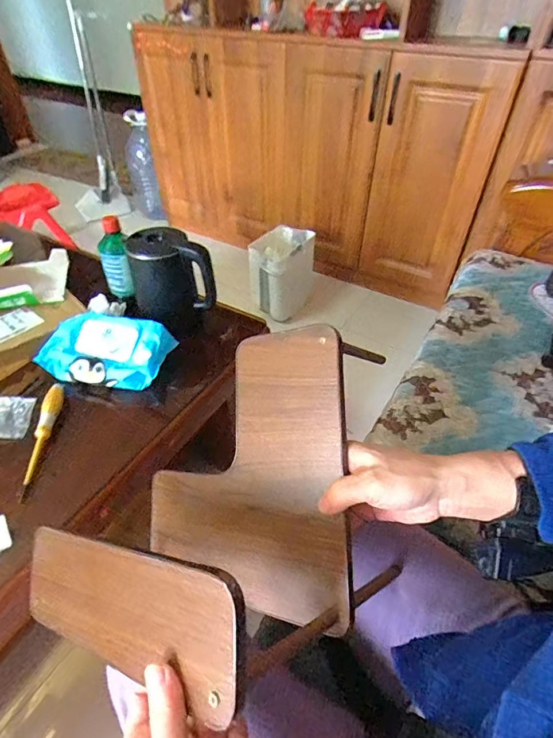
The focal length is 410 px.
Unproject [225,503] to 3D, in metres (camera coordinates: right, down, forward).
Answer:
(-0.055, 0.145, 0.441)

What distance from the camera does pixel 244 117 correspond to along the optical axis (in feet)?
5.262

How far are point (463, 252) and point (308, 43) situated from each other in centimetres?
85.9

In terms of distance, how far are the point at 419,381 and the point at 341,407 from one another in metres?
0.511

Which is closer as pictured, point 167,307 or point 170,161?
point 167,307

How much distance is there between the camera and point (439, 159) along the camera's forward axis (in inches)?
49.42

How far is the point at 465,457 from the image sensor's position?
351 millimetres

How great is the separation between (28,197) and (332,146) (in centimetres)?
126.6

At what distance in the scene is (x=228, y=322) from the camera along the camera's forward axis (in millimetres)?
835

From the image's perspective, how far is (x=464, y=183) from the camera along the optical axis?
1.265m

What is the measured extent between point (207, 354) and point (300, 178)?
119.0cm

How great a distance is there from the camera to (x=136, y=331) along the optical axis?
0.719 meters

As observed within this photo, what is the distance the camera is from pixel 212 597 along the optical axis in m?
0.254

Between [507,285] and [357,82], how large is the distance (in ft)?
2.620

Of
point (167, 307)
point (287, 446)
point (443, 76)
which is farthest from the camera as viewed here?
point (443, 76)

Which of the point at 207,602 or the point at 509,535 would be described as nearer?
the point at 207,602

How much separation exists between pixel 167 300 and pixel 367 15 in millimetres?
1077

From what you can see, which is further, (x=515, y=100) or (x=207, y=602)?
(x=515, y=100)

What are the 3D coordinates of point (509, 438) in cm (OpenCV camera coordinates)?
(41.6, 12.4, 73.1)

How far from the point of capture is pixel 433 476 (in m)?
0.341

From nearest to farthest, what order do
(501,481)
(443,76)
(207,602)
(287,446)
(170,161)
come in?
(207,602)
(501,481)
(287,446)
(443,76)
(170,161)

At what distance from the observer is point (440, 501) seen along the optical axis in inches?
13.61

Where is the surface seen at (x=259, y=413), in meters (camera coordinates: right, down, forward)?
(-0.018, 0.046, 0.425)
